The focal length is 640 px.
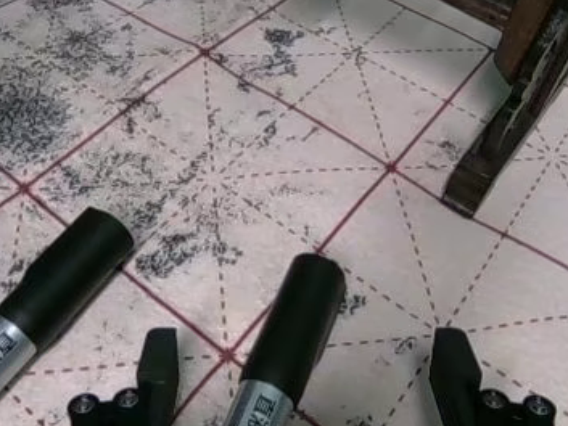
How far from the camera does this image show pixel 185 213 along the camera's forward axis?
236 mm

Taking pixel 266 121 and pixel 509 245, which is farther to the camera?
pixel 266 121

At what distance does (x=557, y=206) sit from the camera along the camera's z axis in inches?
9.85

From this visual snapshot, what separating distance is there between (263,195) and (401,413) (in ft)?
0.300

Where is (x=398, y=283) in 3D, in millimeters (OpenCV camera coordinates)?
(40, 24, 225)

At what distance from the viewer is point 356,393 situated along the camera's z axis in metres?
0.202

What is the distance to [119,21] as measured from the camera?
0.298 m

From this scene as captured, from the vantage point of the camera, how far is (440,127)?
10.72 inches

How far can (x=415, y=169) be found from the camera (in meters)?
0.257

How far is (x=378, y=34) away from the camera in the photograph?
1.010ft

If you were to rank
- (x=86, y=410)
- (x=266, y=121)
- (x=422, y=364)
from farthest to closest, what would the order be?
(x=266, y=121)
(x=422, y=364)
(x=86, y=410)

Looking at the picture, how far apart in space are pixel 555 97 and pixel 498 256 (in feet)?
0.313

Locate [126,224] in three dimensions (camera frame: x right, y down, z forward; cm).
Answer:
(-5.7, 0.4, 23.1)

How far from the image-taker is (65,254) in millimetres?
203

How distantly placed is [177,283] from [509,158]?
130 mm

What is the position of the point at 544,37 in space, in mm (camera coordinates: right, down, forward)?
(86, -58, 204)

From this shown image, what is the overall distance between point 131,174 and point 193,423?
9.8cm

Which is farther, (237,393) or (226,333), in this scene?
(226,333)

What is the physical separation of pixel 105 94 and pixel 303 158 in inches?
3.56

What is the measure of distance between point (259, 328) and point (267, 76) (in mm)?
122

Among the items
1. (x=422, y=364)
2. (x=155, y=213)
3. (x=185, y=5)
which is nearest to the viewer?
(x=422, y=364)

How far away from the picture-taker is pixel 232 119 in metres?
0.265

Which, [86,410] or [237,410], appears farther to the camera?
[237,410]
